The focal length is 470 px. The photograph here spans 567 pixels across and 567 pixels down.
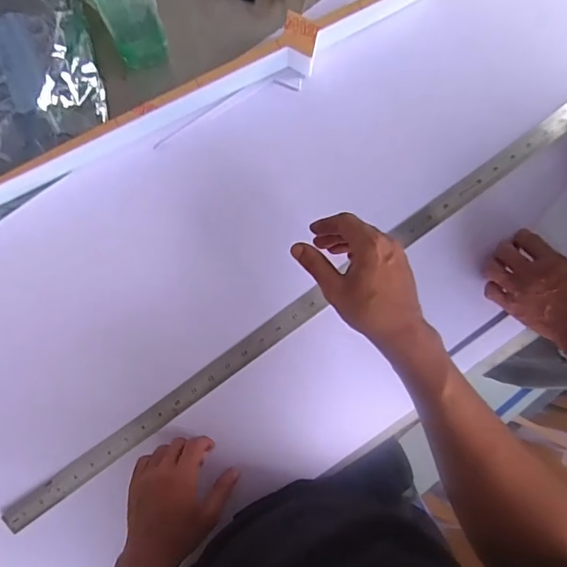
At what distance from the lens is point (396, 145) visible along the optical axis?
65.3 centimetres

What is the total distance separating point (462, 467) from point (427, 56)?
52.5 centimetres

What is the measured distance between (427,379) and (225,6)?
52.2 centimetres

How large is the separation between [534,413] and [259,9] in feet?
4.390

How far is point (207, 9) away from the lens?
63.3cm

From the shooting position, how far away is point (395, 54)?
64.2 cm

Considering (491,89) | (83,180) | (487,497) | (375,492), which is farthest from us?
(491,89)

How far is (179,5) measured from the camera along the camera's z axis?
637 millimetres

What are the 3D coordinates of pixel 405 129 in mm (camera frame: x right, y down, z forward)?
(162, -197, 652)

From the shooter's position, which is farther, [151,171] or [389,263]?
[151,171]

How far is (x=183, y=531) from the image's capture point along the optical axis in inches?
17.96

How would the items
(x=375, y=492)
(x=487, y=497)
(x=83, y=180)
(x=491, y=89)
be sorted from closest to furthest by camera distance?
(x=487, y=497), (x=375, y=492), (x=83, y=180), (x=491, y=89)

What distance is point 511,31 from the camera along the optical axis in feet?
2.148

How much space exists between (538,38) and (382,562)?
2.175ft

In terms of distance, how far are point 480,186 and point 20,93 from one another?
55.9 centimetres

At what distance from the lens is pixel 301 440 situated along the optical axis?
1.878 feet

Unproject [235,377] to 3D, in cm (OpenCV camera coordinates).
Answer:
(-5.9, 12.0, 57.8)

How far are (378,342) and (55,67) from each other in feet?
1.556

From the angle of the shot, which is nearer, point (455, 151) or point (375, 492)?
point (375, 492)

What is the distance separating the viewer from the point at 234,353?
57.8 cm

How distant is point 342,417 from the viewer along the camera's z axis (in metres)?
0.568

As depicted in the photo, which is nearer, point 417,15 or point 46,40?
point 46,40

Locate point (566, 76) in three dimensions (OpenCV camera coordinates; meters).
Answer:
(0.365, -0.260, 0.643)
